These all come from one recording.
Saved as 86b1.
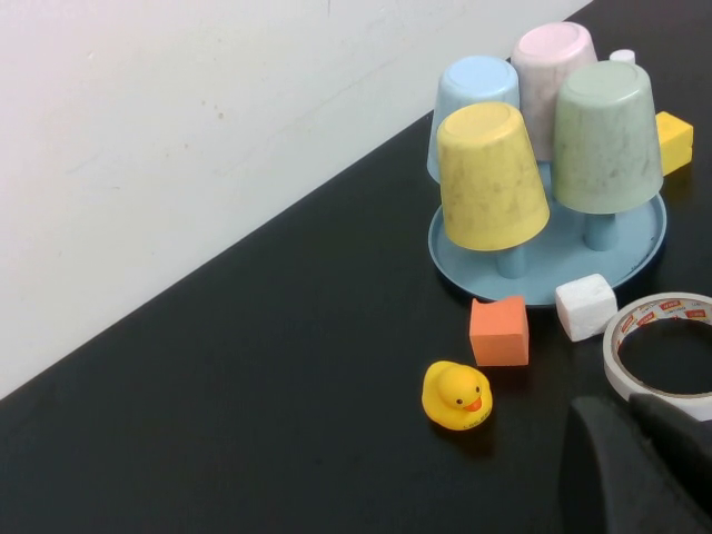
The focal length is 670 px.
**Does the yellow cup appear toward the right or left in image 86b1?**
right

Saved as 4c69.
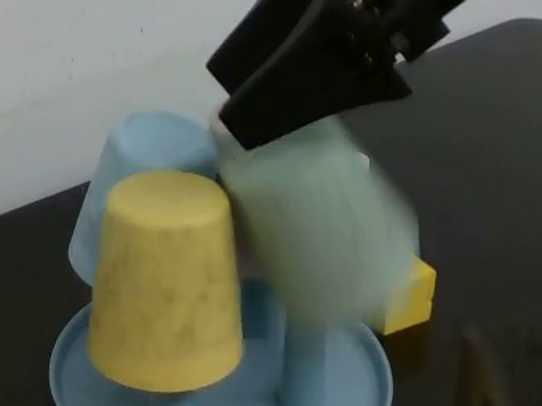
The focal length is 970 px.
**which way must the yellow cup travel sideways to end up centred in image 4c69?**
right

